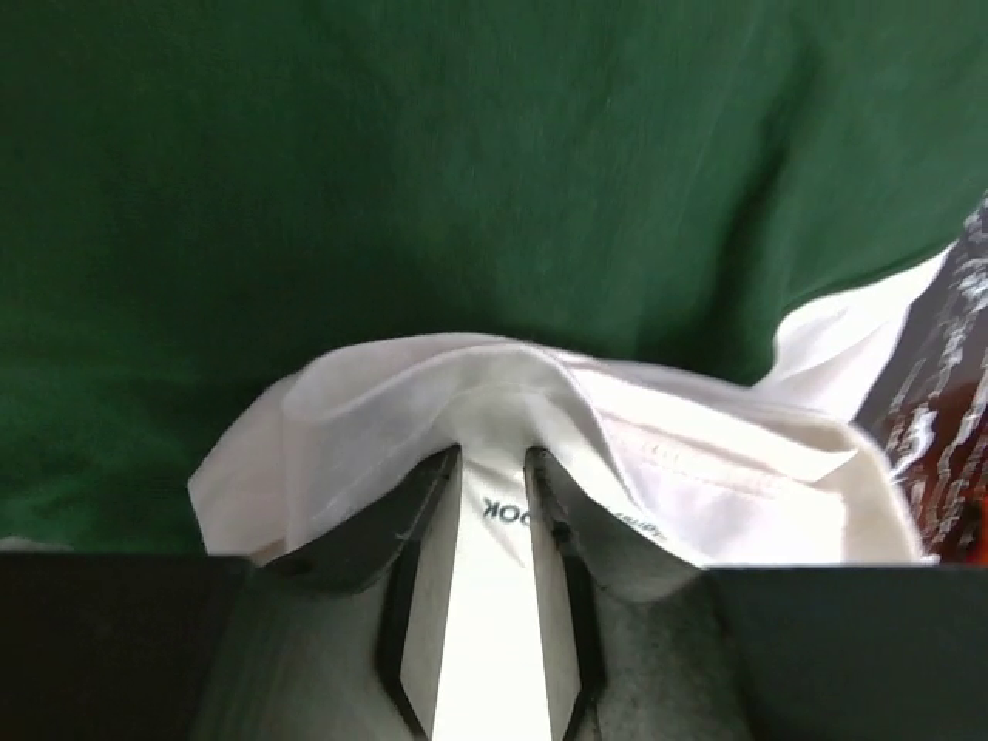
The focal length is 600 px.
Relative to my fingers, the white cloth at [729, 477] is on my right.
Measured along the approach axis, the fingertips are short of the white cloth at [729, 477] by 0.5 cm.
